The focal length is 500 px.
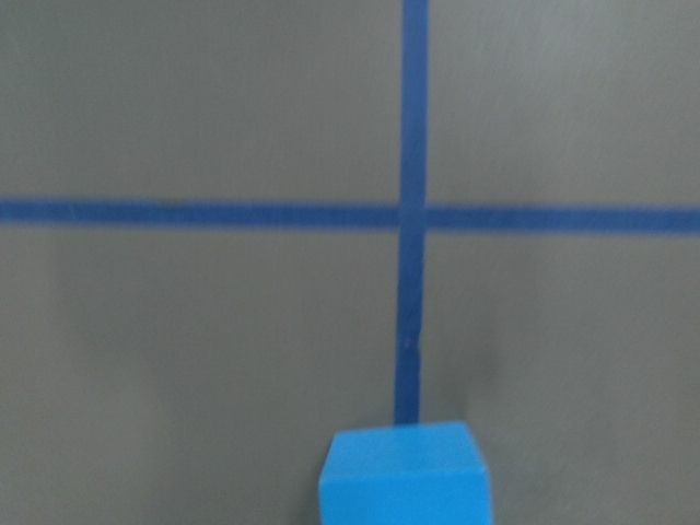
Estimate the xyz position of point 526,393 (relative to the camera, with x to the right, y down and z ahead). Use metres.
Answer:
(0.072, 0.054, 0.207)

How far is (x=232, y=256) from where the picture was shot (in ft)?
0.702

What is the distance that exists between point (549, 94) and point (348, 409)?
154 millimetres

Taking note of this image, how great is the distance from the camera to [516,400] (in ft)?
0.680

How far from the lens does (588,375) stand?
0.672ft

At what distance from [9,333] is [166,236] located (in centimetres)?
8.3

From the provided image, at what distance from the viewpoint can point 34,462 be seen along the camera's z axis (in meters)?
0.220

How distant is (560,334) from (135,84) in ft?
0.682

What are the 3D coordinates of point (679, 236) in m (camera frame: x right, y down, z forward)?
(0.133, -0.010, 0.203)

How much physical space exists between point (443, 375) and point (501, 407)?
0.027 m

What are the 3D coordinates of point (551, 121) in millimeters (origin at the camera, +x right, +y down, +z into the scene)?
(83, -57, 207)

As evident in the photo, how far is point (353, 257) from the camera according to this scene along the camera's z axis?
210mm

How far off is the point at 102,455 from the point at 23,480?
0.039 meters

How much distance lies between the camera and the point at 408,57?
210 millimetres

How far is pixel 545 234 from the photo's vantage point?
0.207 m

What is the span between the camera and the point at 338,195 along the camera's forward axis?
8.29 inches

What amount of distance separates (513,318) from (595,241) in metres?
0.046

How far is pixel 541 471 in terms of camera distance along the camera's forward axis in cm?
20.7
